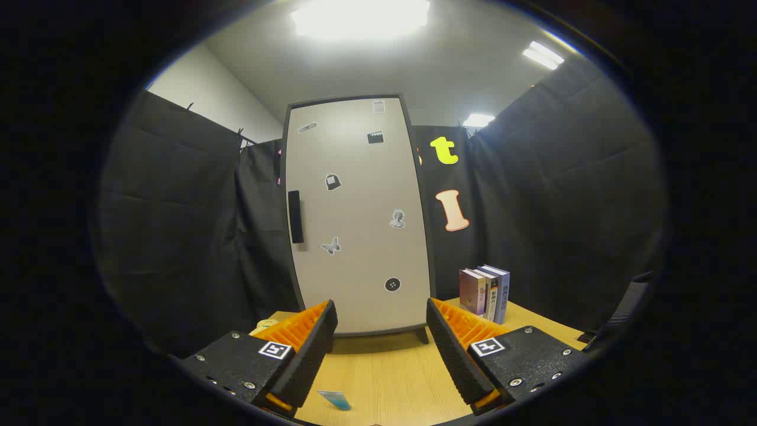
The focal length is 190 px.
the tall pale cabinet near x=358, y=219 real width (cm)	33
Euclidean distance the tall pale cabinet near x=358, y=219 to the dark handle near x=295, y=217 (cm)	16
